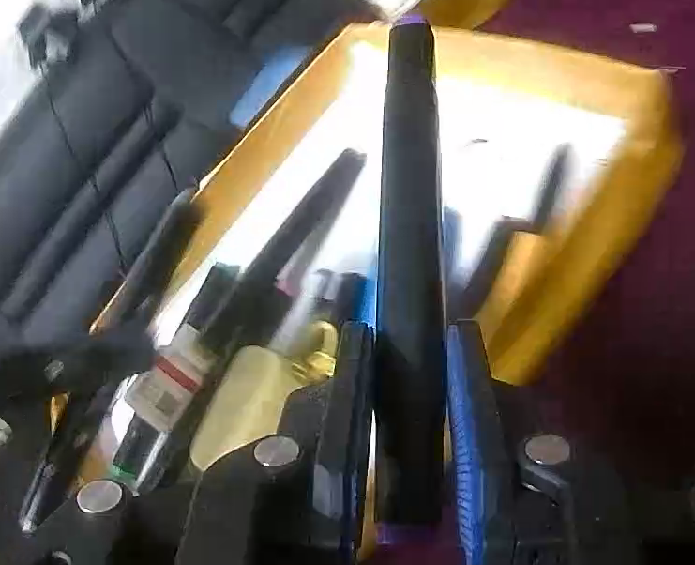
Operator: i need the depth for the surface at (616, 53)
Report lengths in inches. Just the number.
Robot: 10
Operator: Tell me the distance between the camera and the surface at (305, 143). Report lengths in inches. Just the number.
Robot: 14
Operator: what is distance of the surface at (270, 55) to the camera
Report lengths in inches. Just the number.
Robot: 44
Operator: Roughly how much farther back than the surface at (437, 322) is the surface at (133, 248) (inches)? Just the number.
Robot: 39
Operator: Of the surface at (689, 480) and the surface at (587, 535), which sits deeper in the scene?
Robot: surface at (689, 480)
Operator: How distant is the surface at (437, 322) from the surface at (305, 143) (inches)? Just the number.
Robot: 10
